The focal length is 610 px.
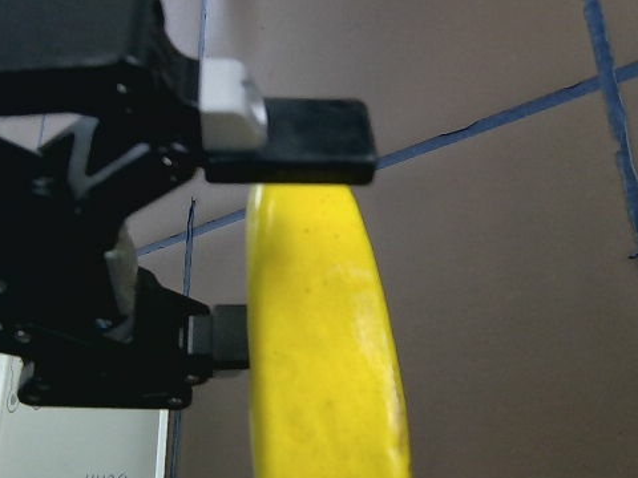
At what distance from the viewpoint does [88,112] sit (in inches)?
5.00

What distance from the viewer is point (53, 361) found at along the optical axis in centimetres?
20.9

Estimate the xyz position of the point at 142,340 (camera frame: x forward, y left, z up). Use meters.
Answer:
(0.217, 0.063, -0.036)

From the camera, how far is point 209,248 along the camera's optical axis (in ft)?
1.96

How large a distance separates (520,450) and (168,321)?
0.762 feet

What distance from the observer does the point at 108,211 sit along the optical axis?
155 mm

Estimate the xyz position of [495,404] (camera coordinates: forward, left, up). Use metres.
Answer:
(0.376, -0.105, -0.099)

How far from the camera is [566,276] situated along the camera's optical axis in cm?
36.8

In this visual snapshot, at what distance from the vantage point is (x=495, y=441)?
37.0 centimetres

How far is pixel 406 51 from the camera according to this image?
1.627 ft

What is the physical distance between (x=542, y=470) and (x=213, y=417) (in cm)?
28.2

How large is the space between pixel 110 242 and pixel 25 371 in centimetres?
8.7

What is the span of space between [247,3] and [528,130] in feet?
1.25

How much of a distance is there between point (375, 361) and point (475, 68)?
1.150ft

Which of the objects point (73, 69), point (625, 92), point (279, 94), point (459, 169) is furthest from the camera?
point (279, 94)

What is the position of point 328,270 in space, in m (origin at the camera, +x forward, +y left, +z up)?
(0.159, -0.002, -0.008)

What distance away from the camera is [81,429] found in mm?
656

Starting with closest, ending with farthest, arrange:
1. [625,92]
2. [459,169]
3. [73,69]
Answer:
[73,69], [625,92], [459,169]

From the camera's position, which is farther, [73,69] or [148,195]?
[148,195]

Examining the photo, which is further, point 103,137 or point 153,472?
point 153,472

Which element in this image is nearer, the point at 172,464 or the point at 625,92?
the point at 625,92

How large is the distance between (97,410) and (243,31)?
437 millimetres

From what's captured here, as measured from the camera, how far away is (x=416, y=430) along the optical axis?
0.41 metres
